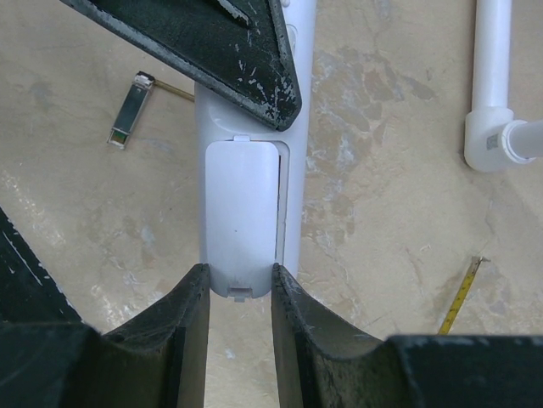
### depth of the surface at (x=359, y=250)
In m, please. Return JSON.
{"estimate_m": 0.304}

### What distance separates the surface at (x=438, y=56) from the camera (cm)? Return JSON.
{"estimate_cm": 33.1}

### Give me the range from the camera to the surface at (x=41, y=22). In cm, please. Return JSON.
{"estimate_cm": 26.5}

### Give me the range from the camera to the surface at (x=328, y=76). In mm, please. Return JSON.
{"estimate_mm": 309}

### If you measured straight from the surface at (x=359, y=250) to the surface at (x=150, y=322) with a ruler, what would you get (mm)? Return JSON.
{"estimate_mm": 243}

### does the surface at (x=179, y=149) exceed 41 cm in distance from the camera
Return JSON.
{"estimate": false}

